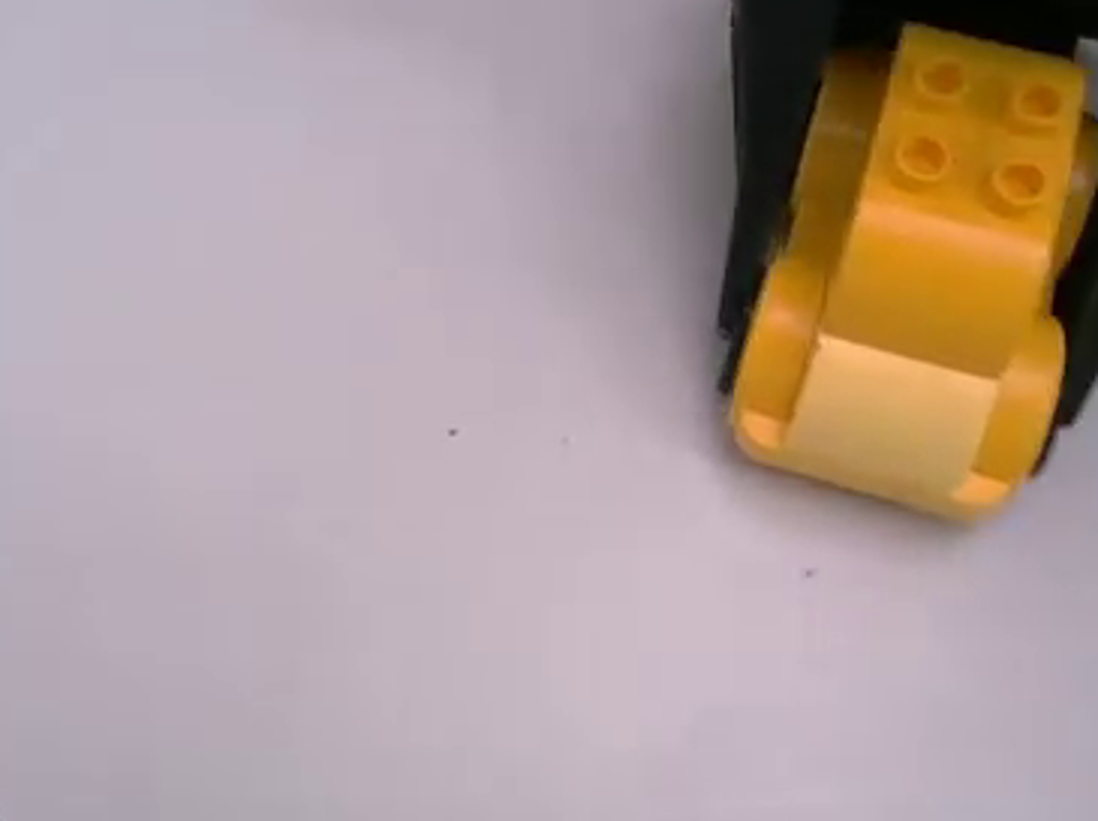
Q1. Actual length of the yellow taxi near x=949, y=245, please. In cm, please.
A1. around 8.3 centimetres

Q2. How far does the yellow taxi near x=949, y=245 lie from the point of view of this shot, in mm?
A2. around 192 millimetres

